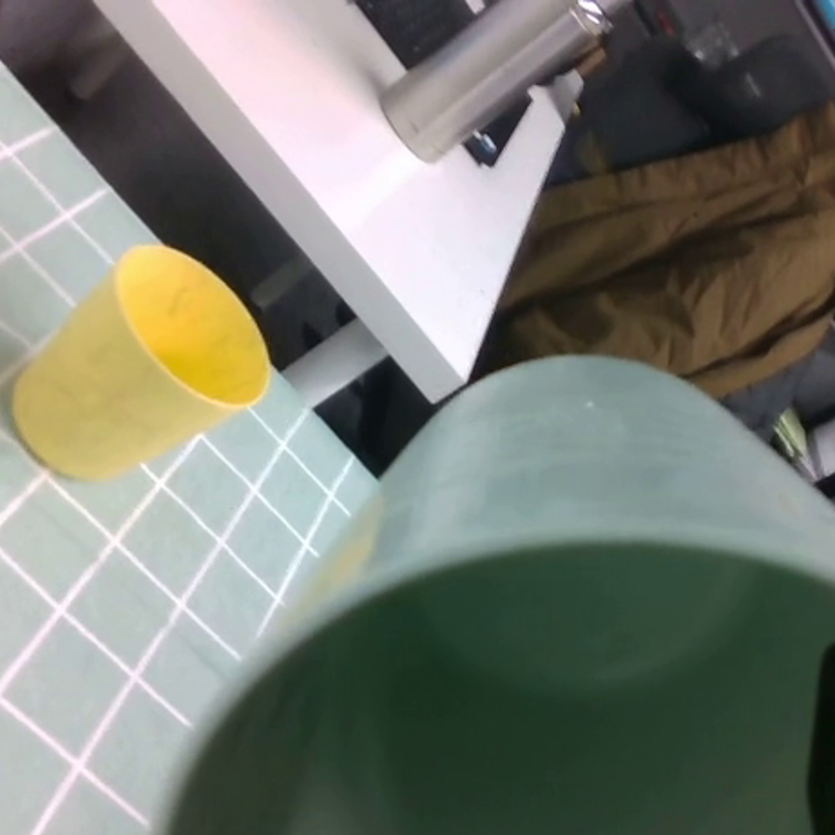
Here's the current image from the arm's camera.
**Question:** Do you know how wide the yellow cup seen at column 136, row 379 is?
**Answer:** 64 mm.

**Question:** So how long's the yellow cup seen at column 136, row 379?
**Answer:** 102 mm.

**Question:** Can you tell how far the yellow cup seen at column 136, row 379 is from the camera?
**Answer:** 410 mm.

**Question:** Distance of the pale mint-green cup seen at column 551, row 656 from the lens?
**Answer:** 190 mm.

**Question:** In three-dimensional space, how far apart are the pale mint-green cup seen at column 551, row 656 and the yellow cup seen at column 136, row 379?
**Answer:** 269 mm.

